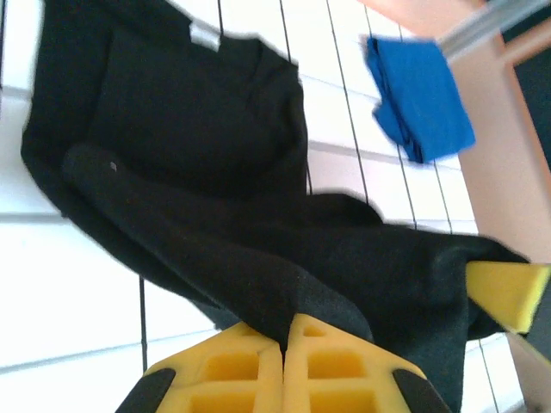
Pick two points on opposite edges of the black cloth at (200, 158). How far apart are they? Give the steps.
Real span: about 37.3 cm
Edges: (38, 56), (482, 336)
Apparent span = sqrt((482 - 38)^2 + (336 - 56)^2) = 525 px
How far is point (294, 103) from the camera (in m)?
0.41
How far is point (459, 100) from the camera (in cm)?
67.1
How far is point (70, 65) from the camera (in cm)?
28.2
